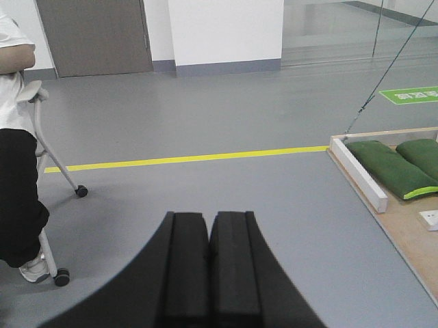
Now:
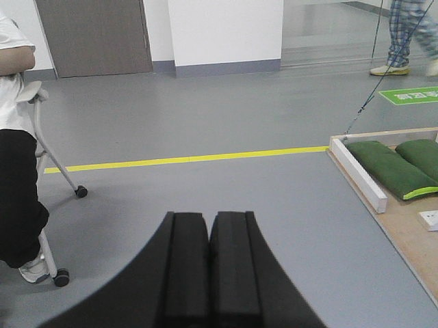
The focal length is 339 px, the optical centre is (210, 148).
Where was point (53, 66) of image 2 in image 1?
[53, 65]
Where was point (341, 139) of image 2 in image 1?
[342, 139]
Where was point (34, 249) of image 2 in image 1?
[34, 249]
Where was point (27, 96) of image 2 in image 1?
[27, 96]
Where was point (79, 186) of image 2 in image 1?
[79, 186]
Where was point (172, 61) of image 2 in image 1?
[173, 60]
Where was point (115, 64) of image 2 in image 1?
[115, 63]
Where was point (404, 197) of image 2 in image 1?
[404, 196]
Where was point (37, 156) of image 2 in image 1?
[37, 155]
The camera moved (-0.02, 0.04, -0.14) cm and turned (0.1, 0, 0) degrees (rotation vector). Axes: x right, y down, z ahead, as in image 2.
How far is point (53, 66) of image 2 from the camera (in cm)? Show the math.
Same point in image 1: (53, 65)
Lens distortion: small
With the camera's turn undone = (53, 65) rotated by (-0.1, 0, 0) degrees = (53, 66)
Shift in x = 53 - 53 = 0 px, too small to triangulate
Depth ≈ 330.9 cm
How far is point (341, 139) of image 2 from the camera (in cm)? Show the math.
Same point in image 1: (342, 139)
Lens distortion: small
With the camera's turn undone = (342, 139) rotated by (-0.1, 0, 0) degrees = (342, 140)
Shift in x = 342 - 341 = 1 px, too small to triangulate
Depth ≈ 179.2 cm
